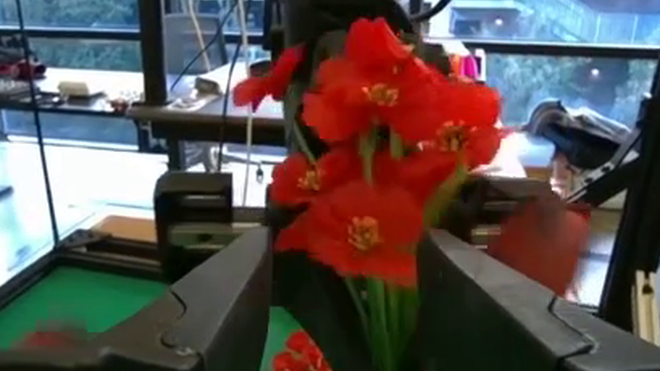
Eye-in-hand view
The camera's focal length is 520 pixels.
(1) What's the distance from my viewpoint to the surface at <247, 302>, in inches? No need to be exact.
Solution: About 3 inches
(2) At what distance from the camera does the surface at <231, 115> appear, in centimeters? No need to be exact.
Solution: About 102 centimeters
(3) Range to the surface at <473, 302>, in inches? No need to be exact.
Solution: About 3 inches
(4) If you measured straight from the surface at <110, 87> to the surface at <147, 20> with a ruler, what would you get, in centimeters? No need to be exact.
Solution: About 142 centimeters
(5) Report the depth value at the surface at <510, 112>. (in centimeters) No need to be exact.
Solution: About 330 centimeters
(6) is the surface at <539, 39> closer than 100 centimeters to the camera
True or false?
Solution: False
